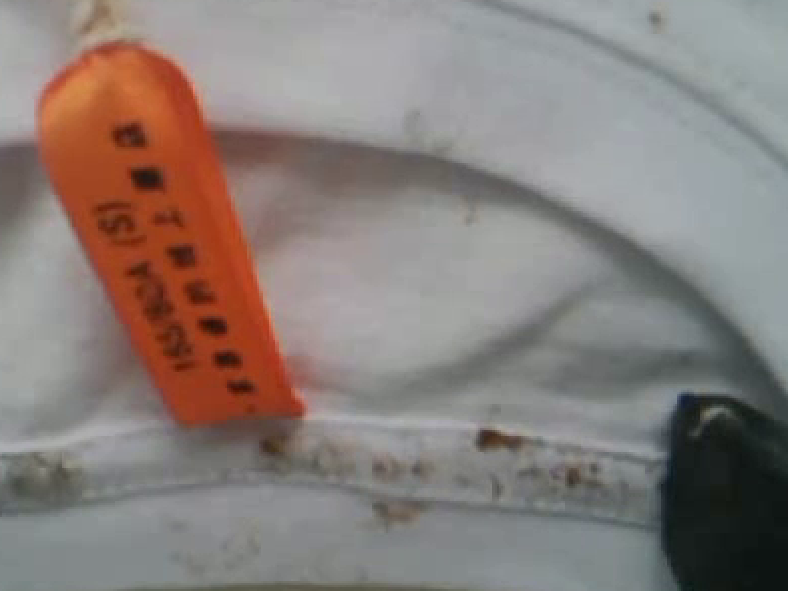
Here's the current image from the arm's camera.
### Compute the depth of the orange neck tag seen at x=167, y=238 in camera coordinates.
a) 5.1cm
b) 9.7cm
b

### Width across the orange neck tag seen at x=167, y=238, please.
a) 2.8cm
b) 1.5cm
b

